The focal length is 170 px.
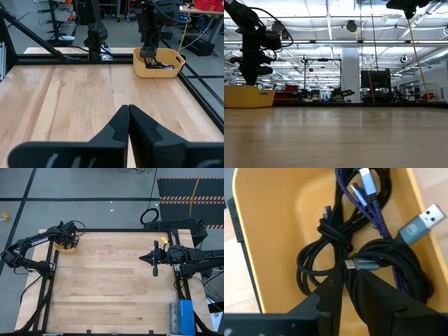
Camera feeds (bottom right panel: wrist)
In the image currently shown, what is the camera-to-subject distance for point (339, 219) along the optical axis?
0.186 m

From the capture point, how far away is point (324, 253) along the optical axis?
0.206 m

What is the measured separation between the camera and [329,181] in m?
0.200

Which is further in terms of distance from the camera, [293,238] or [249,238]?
[293,238]

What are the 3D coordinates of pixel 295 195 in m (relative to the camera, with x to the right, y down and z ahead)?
(-0.049, -0.069, 0.210)

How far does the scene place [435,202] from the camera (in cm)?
16.9

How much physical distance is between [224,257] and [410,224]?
272mm

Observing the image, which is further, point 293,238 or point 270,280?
point 293,238

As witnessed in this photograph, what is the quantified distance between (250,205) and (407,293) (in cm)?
16.0

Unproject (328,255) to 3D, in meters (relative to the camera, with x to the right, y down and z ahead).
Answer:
(-0.009, 0.004, 0.204)

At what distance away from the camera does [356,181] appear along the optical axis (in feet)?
0.609

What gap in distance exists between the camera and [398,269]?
5.66 inches

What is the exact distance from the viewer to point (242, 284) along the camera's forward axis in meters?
0.259

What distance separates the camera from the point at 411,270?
136 millimetres

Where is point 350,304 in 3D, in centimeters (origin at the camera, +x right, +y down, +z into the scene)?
(1.6, 5.9, 19.8)

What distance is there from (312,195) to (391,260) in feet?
0.415

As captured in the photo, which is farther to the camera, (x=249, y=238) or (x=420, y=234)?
(x=249, y=238)

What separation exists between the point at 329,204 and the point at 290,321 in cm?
18.1

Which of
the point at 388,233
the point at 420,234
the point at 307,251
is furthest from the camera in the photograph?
the point at 307,251

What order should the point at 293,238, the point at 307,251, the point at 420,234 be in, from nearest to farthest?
the point at 420,234 < the point at 307,251 < the point at 293,238

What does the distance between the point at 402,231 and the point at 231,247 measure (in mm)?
249

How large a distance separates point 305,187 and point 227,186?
1510 millimetres

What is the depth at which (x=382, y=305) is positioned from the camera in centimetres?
6.7
